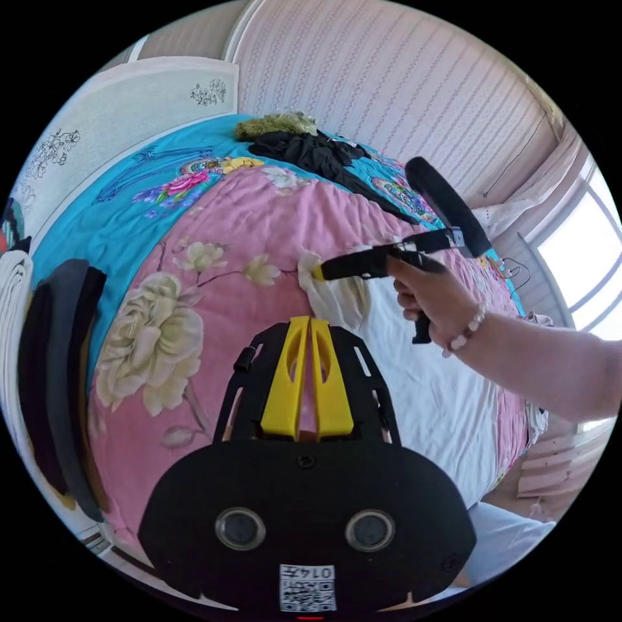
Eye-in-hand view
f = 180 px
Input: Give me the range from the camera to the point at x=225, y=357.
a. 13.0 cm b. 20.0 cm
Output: b.
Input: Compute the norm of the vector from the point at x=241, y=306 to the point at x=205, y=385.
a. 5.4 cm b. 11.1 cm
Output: b.
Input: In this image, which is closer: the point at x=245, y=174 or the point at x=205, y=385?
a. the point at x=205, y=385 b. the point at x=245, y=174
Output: a.
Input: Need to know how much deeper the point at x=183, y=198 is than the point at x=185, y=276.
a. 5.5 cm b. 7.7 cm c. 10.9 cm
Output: b.
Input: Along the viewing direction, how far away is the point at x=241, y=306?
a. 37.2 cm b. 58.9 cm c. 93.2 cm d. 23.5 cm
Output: d.
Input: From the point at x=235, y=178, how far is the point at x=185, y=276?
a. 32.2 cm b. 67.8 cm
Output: a.
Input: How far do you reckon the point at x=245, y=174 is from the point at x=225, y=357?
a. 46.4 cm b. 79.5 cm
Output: a.
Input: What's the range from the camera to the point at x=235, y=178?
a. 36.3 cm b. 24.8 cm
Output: a.
